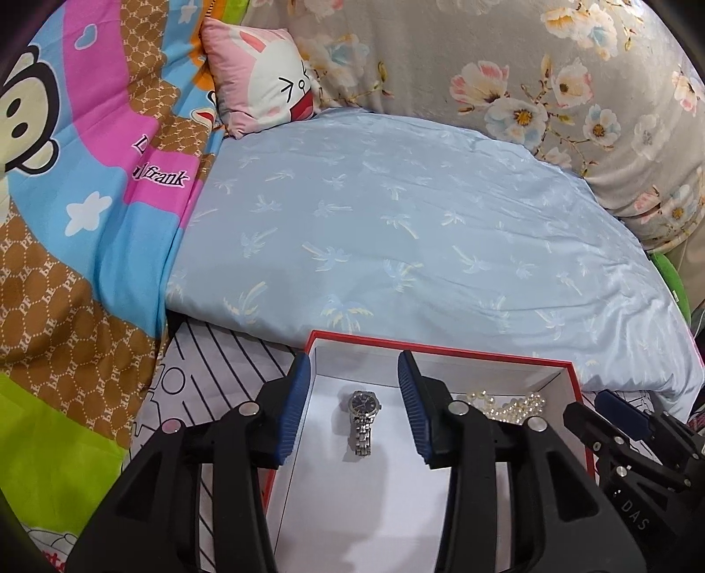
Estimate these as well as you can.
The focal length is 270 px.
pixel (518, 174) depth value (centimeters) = 59.6
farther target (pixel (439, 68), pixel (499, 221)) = pixel (439, 68)
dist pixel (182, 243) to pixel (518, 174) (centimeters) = 77.5
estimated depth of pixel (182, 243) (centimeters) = 26.1
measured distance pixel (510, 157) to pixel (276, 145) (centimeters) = 67.3
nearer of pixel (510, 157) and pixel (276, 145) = pixel (276, 145)
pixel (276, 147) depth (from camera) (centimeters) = 48.0
